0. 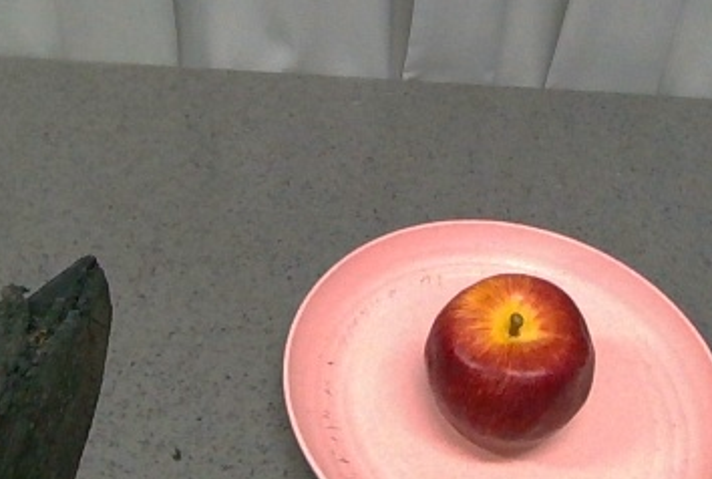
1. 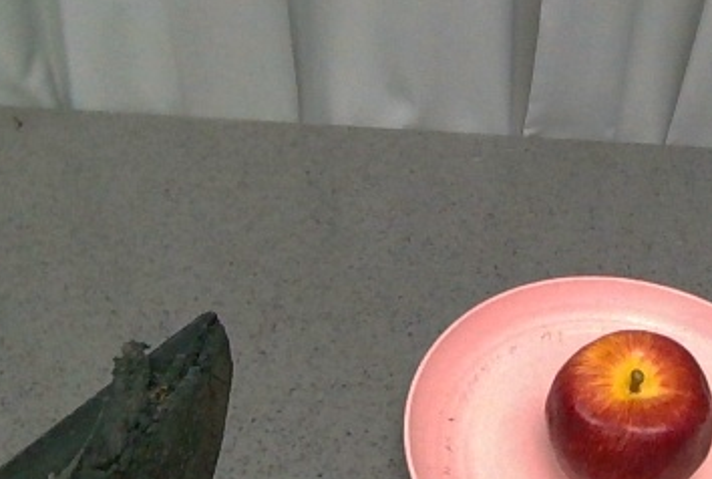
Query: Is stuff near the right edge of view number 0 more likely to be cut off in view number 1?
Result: Yes
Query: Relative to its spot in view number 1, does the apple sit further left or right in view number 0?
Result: Left
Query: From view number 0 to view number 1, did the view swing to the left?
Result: Yes
